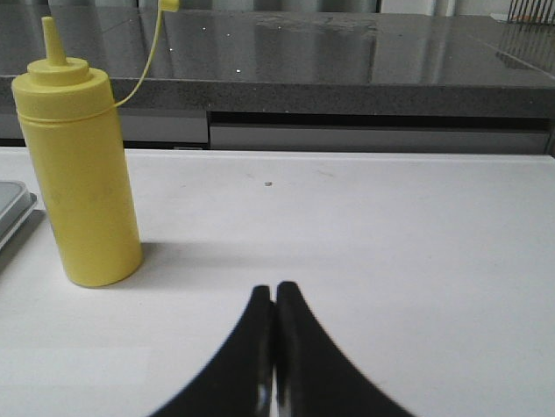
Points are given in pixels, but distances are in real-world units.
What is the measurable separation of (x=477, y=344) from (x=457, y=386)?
4.3 centimetres

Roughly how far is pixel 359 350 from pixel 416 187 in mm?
257

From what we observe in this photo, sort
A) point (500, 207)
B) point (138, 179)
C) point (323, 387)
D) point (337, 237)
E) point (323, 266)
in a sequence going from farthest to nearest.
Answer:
1. point (138, 179)
2. point (500, 207)
3. point (337, 237)
4. point (323, 266)
5. point (323, 387)

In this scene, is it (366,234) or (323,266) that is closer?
(323,266)

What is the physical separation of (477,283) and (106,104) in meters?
0.320

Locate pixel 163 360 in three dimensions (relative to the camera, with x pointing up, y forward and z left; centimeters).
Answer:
(-10.2, 29.4, 7.7)

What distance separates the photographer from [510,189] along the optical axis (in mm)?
503

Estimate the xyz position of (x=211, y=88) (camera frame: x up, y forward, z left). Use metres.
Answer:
(0.149, 0.533, 0.082)

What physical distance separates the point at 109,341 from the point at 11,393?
6.2 cm

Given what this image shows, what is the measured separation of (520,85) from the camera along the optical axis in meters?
0.533

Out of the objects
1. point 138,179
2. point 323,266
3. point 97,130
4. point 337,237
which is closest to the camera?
point 97,130

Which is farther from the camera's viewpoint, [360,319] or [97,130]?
[360,319]

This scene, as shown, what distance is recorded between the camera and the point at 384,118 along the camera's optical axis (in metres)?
0.579

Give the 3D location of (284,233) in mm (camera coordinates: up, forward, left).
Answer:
(-24, 423, -7)

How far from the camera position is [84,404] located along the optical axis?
26.6 cm

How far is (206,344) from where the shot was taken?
1.004 ft

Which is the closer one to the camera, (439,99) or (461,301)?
(461,301)

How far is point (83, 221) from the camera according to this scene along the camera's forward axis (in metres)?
0.313

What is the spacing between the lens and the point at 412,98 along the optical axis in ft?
1.755

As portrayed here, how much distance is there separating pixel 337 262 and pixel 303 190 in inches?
5.07

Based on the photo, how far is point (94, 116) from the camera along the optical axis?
0.284 m

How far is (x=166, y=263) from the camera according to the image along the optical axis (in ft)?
1.243
